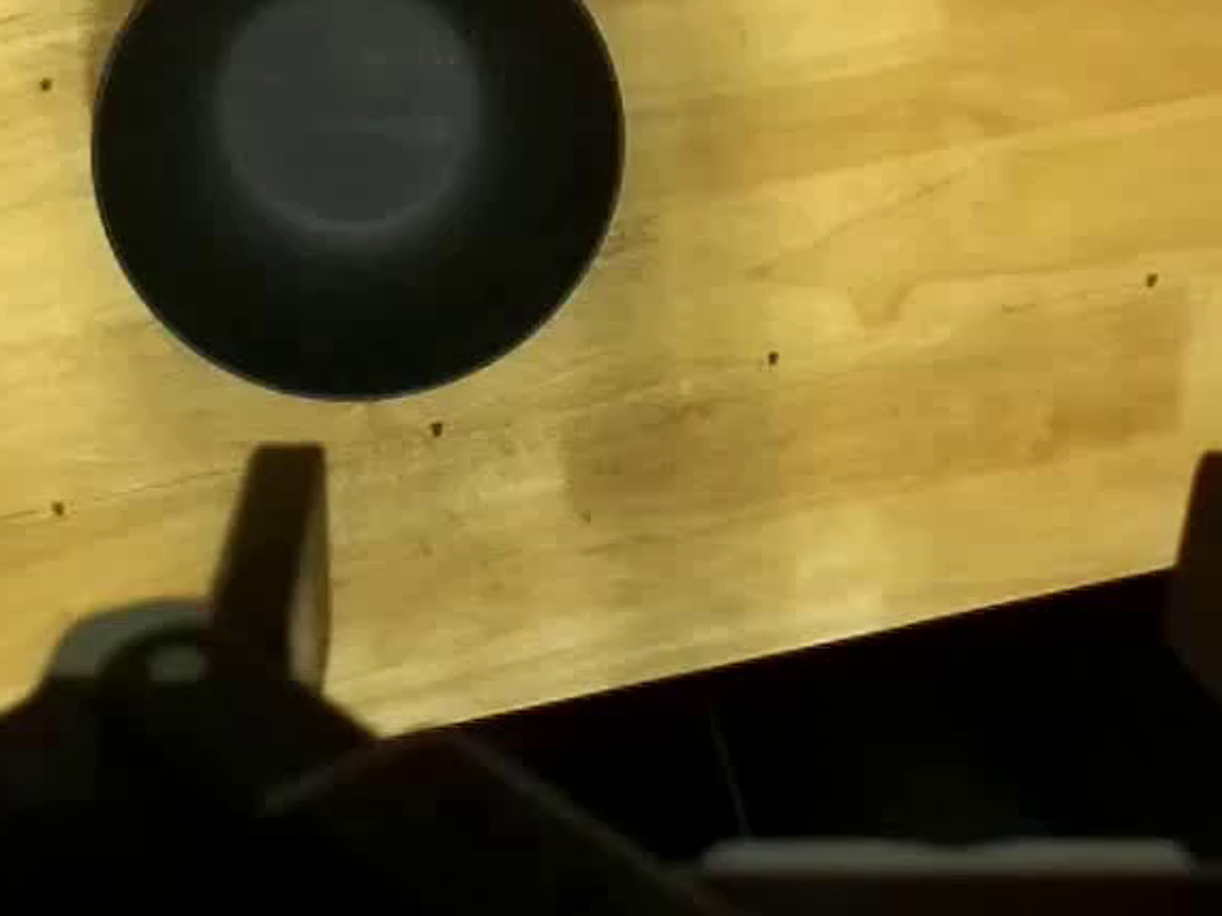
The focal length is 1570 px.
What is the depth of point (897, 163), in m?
0.578
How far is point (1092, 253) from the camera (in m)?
0.602
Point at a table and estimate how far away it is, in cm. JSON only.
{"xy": [1028, 187], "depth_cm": 58.8}
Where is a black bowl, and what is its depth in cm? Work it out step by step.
Position in the image: (356, 148)
Endpoints: (90, 144), (623, 144)
Size in pixels = 623 - 90 = 533 px
True size ≈ 17.0 cm
Distance = focal length × true size / size in pixels = 1570 × 17.0 / 533 = 50.1 cm
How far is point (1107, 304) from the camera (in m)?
0.613
